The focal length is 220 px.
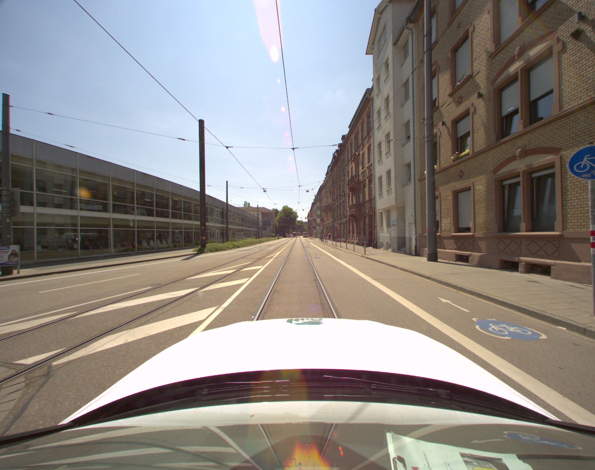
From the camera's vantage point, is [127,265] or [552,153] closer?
[552,153]

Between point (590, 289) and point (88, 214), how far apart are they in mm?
23995

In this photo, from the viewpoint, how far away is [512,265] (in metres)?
8.07

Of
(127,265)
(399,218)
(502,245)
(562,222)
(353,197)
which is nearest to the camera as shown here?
(562,222)

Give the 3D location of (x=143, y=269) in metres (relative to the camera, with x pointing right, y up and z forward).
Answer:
(-7.89, -1.73, 11.08)

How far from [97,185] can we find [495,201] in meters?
25.7

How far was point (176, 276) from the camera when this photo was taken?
858 centimetres

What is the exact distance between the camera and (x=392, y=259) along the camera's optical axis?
40.8ft

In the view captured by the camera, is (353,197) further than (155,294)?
Yes

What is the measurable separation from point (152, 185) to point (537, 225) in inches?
1015

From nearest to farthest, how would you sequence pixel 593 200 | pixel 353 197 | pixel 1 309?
pixel 1 309 → pixel 593 200 → pixel 353 197

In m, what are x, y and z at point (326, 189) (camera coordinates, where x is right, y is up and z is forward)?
(6.46, 11.46, 59.10)

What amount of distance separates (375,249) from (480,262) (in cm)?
1093

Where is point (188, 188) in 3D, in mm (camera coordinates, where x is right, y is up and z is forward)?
(-13326, 5238, 26274)

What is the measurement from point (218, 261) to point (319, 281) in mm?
8057

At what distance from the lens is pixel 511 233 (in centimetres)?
760

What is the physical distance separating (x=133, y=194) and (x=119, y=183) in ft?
16.7

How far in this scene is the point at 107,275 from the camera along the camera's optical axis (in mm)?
9528

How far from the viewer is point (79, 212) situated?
14971 mm

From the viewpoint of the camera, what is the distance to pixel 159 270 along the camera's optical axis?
10.2 m

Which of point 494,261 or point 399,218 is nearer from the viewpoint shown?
point 494,261

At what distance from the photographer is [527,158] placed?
7.11m

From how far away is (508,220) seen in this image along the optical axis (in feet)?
26.6
